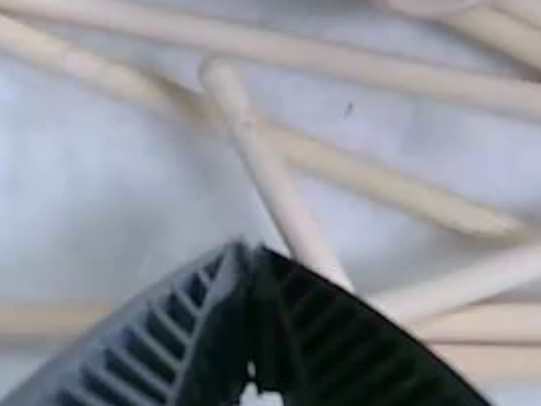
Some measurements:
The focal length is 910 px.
The scene depth at the point at (212,5) is 13.4 cm.
Relative to the camera, the point at (147,171) sits at a depth of 13.4 cm.
Taking depth into account, the point at (147,171) and the point at (348,109) are 3.1 cm apart.
In camera coordinates, the point at (175,79) has a depth of 13.4 cm.
The straight-line distance between the point at (324,302) and the point at (212,5) is 4.8 cm.
The point at (25,210) lies at roughly 13.5 cm from the camera.
The camera sees the point at (348,109) at a depth of 13.3 cm.
